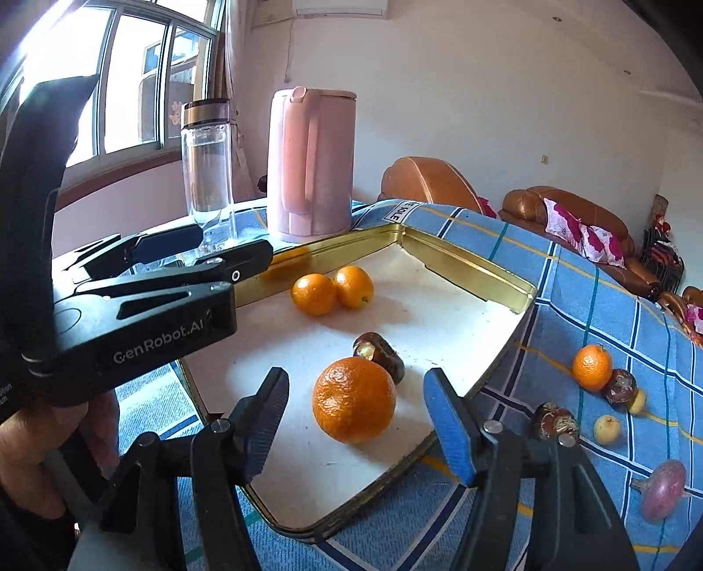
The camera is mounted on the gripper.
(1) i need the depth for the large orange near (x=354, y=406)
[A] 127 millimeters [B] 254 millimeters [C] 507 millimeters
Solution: [A] 127 millimeters
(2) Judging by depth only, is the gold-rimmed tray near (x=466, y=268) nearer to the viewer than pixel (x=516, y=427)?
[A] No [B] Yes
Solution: [A] No
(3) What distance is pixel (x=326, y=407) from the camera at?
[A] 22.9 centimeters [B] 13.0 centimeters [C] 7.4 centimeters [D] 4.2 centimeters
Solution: [B] 13.0 centimeters
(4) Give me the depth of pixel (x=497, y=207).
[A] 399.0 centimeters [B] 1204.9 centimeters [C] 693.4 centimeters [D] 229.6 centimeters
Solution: [D] 229.6 centimeters
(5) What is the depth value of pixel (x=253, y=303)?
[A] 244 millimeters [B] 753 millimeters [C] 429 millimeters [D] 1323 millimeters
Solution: [A] 244 millimeters
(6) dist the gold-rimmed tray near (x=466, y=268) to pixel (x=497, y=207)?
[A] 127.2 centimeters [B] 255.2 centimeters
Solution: [B] 255.2 centimeters
